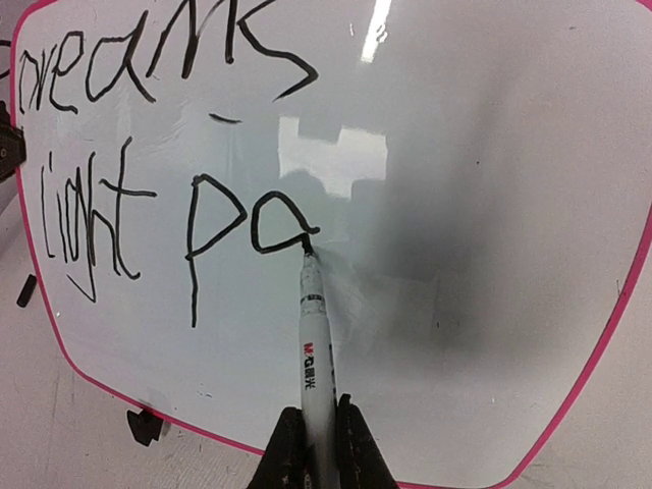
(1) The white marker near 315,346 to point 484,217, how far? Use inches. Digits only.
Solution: 2.9
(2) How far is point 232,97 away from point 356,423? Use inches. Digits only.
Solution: 4.6
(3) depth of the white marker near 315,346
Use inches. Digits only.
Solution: 3.9
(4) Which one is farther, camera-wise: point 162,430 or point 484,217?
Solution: point 162,430
